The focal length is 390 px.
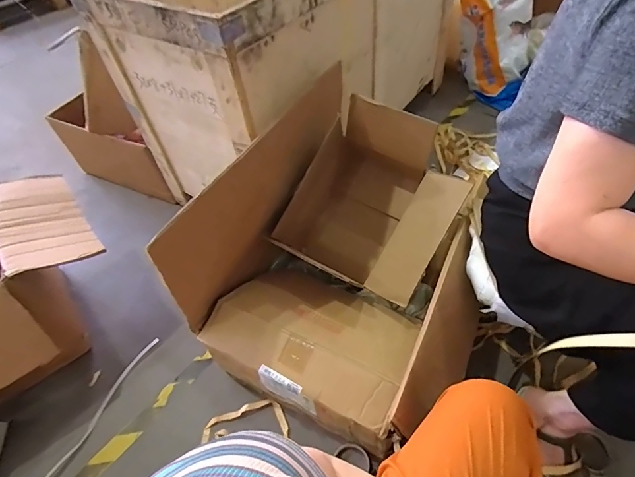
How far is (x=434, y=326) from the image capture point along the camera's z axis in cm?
72.7

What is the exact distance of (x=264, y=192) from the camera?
848 mm

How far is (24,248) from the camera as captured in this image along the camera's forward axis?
3.113 feet

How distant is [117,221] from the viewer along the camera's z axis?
1354 millimetres

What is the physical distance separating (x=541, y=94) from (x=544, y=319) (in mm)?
358

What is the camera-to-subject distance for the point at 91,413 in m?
0.987

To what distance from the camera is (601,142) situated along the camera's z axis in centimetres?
37.6

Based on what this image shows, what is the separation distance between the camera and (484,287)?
0.795 m

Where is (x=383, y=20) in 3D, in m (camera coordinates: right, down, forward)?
(0.204, -0.665, 1.192)

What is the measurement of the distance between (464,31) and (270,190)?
4.570 ft

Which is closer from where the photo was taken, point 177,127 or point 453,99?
point 177,127

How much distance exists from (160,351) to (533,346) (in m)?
0.983

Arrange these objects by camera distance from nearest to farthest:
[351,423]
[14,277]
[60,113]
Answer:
[351,423]
[14,277]
[60,113]

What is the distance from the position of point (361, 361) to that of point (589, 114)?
0.549 meters

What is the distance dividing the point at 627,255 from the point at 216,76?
78.4 cm

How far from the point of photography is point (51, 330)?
946 mm

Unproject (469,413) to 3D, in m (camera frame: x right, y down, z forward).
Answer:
(0.210, 0.240, 0.517)

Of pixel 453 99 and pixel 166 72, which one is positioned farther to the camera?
pixel 453 99

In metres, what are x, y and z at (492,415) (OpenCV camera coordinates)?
(0.240, 0.241, 0.514)

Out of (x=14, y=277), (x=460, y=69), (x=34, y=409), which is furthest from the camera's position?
(x=460, y=69)

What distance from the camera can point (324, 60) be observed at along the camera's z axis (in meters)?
1.015

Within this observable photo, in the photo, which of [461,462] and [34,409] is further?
[34,409]

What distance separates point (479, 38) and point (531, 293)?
1370mm
